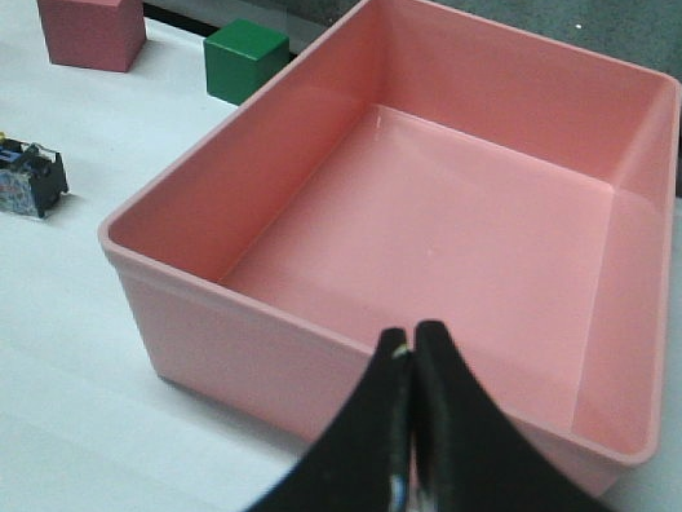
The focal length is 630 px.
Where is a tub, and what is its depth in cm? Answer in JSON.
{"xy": [389, 228], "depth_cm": 43.4}
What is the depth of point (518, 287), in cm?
41.3
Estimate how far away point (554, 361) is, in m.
0.373
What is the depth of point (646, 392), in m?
0.261
